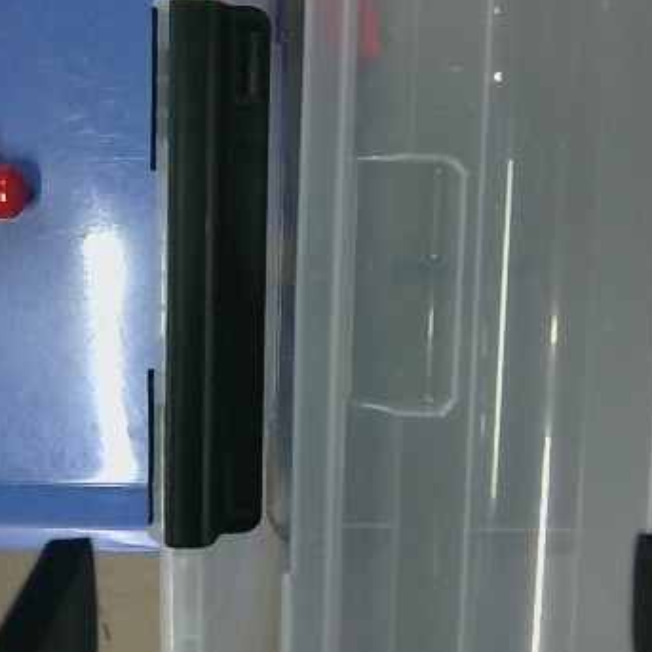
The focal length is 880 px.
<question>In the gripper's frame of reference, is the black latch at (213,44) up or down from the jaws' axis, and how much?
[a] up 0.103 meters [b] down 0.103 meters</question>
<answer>a</answer>
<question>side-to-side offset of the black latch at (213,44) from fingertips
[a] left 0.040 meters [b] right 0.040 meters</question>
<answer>a</answer>
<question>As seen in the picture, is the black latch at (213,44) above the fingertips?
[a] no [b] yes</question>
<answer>b</answer>
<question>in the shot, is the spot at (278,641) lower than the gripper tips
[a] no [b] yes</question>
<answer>b</answer>
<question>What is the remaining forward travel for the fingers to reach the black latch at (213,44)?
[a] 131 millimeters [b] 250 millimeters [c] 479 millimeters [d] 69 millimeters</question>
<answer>a</answer>
